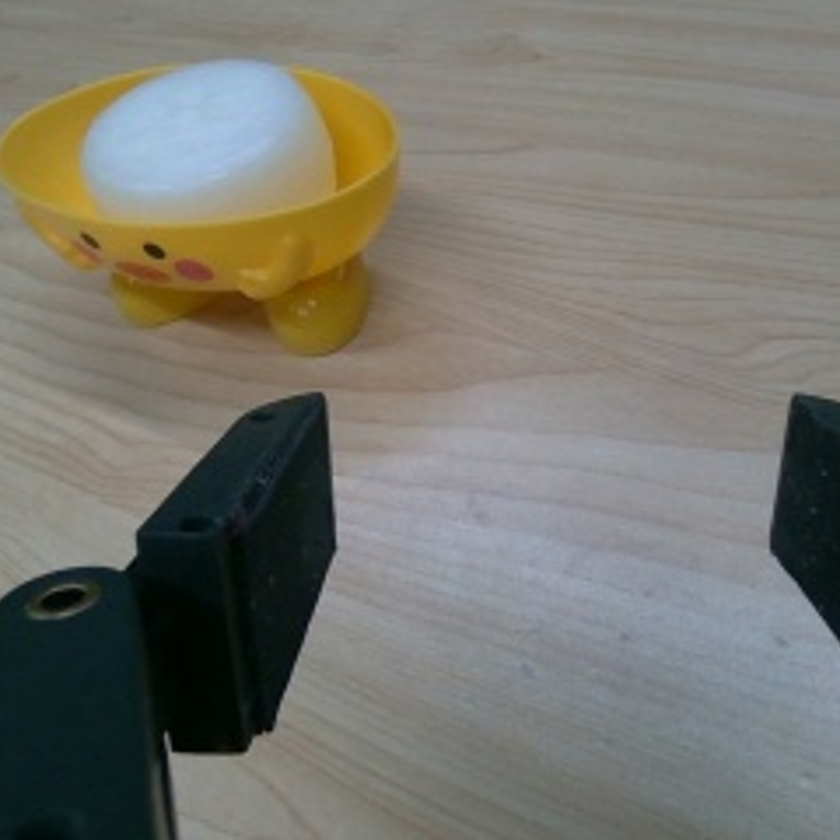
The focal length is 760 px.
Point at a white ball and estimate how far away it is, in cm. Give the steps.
Location: (208, 148)
Edge pixels: (86, 157), (325, 126)
Span in the image = sqrt((325 - 86)^2 + (157 - 126)^2) = 241 px
Real span ≈ 6.3 cm
Depth = focal length * real span / span in the image = 760 * 6.3 / 241 = 19.9 cm
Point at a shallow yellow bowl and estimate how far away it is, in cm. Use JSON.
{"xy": [278, 257], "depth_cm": 19.4}
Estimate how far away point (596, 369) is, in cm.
21.5
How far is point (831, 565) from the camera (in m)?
0.088
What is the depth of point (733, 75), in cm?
29.5
